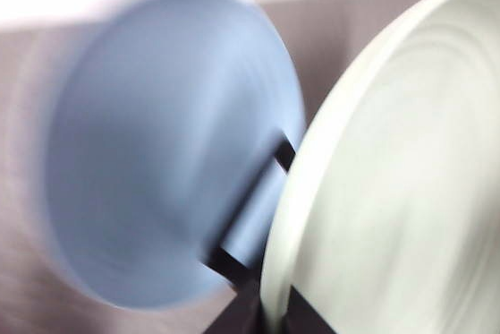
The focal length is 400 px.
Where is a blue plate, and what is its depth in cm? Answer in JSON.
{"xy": [173, 106], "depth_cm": 26.6}
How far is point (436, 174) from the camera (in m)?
0.174
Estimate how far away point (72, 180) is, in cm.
22.6
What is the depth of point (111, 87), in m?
0.228
